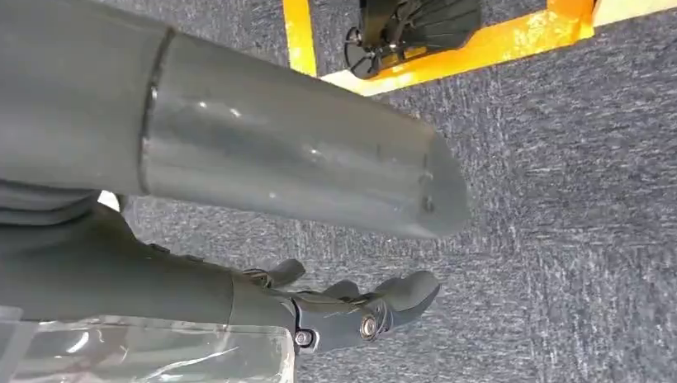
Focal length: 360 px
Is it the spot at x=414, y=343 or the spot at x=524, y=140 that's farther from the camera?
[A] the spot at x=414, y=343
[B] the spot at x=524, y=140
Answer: A
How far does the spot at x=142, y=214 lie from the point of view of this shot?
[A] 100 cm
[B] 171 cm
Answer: A
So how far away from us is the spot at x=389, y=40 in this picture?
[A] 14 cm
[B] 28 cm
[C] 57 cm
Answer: C
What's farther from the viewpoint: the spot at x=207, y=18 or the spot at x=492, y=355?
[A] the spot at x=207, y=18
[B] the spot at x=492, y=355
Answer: A
